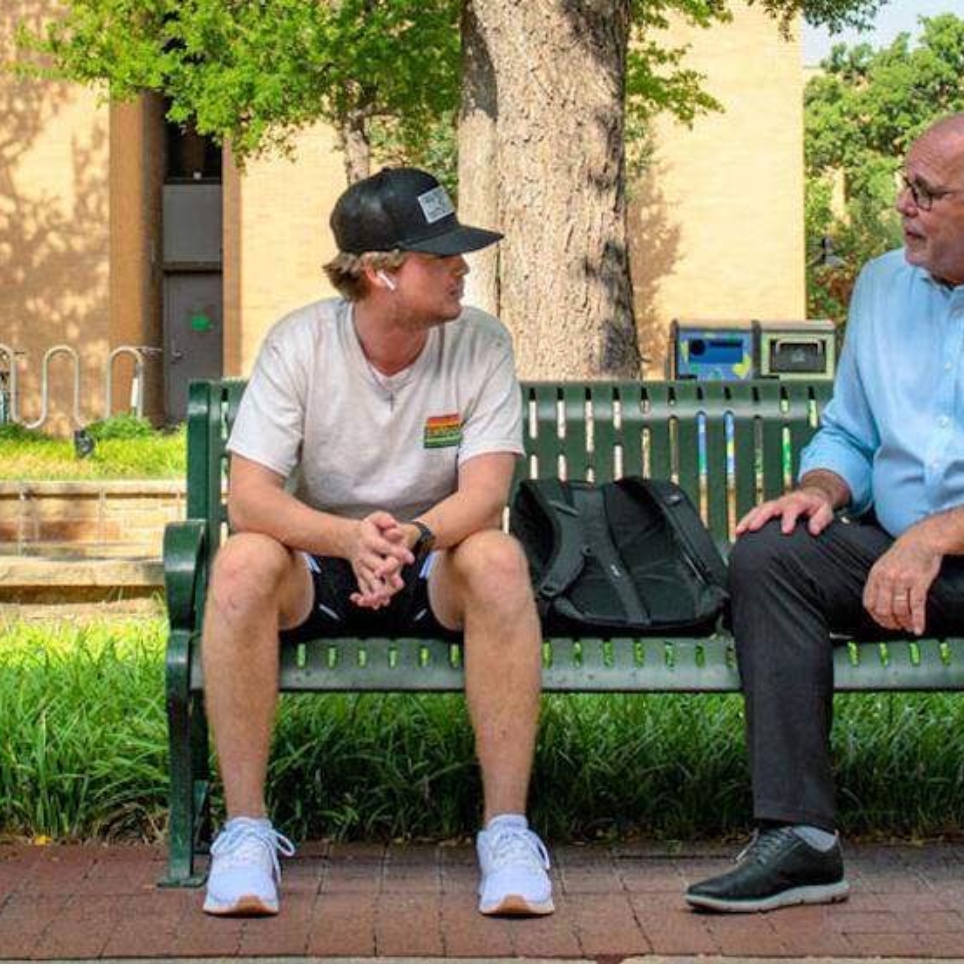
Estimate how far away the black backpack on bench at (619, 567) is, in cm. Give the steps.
Edge pixels: (525, 553), (722, 555)
Actual size ≈ 35.9 cm
Size in pixels = √((722 - 525)² + (555 - 553)²) = 197 px
Focal length ≈ 2610 px
Depth = focal length × actual size / size in pixels = 2610 × 35.9 / 197 = 475.6 cm
